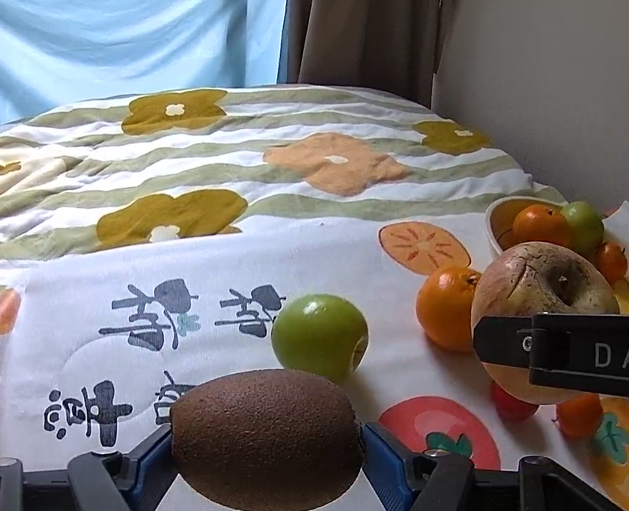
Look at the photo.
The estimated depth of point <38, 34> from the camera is 46.5 in.
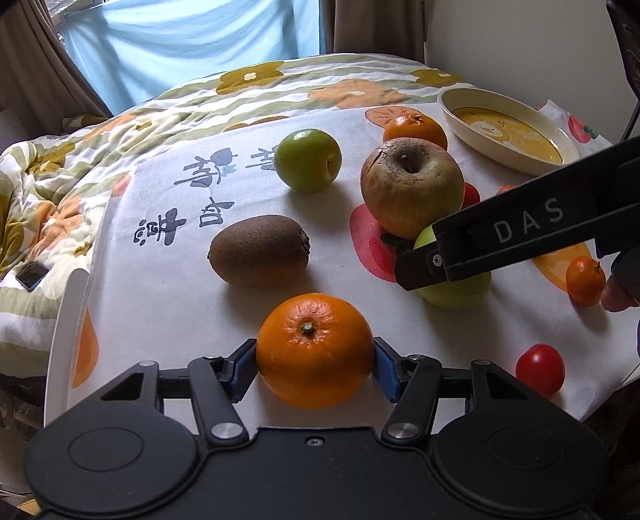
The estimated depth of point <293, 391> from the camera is 5.0 in.
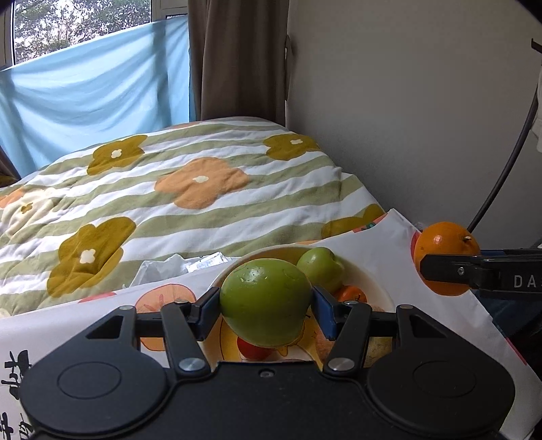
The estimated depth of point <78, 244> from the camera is 21.8 in.
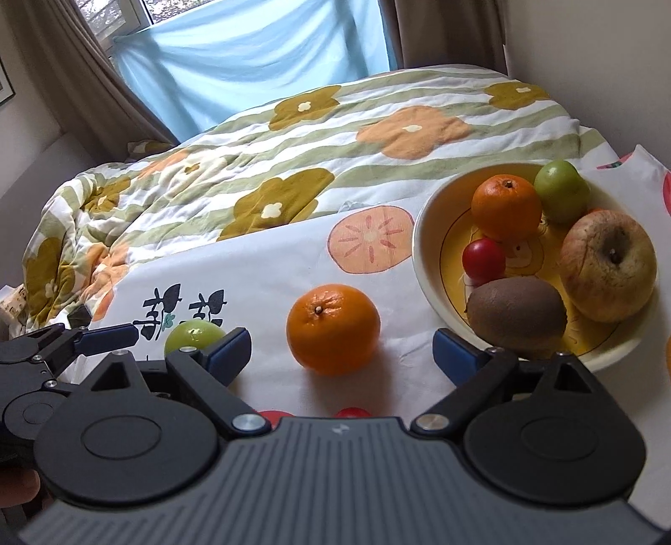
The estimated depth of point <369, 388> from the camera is 7.6 in.
